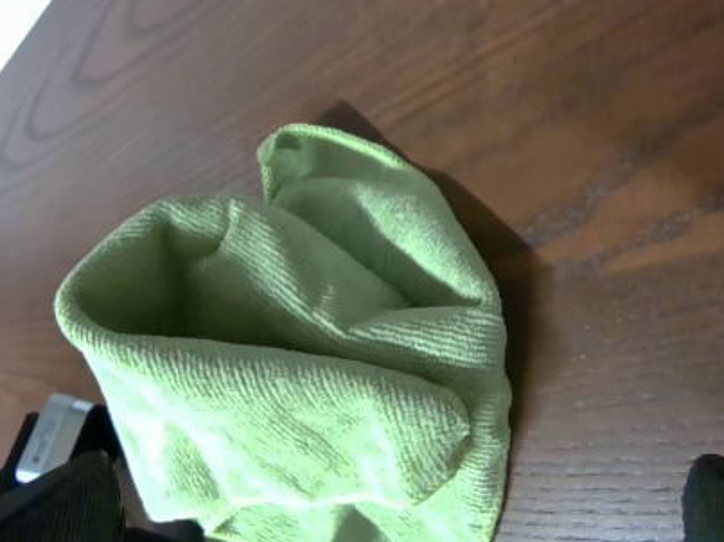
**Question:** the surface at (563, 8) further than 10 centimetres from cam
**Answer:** Yes.

